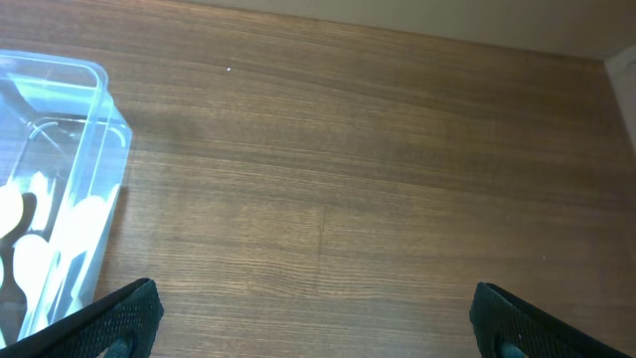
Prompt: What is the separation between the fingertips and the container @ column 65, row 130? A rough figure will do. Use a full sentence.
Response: The distance separating the container from the fingertips is 40 centimeters.

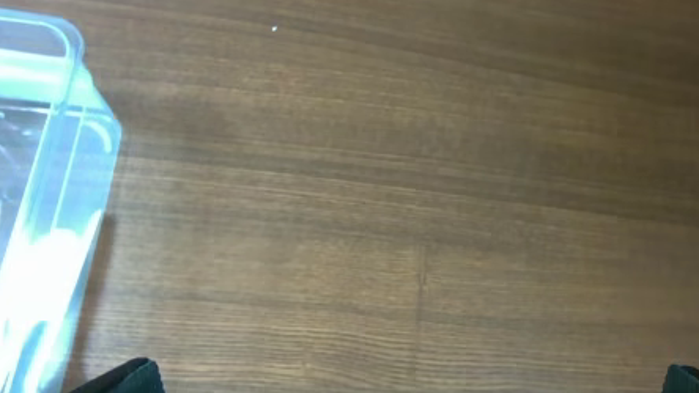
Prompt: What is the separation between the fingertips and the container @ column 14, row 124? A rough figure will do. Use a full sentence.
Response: The distance separating the container from the fingertips is 40 centimeters.

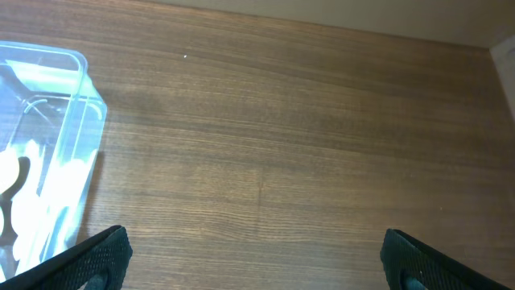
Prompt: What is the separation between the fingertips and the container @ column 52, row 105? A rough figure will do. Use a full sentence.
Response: The distance separating the container from the fingertips is 40 centimeters.

